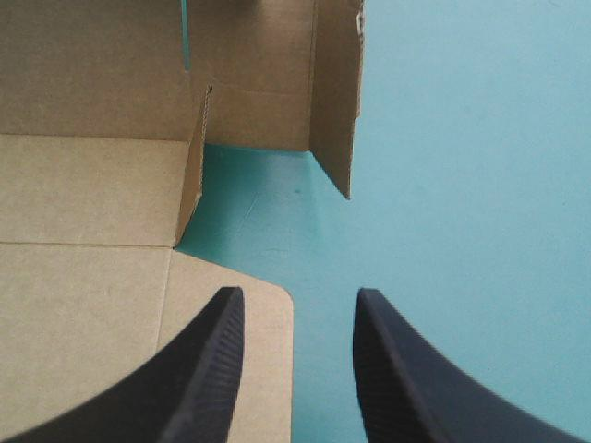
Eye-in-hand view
Say the depth of the box at <126, 175>. I need it in m.
About 0.387m
L/R offset to the box at <126, 175> from the tips? I need it in m.
Left: 0.145m
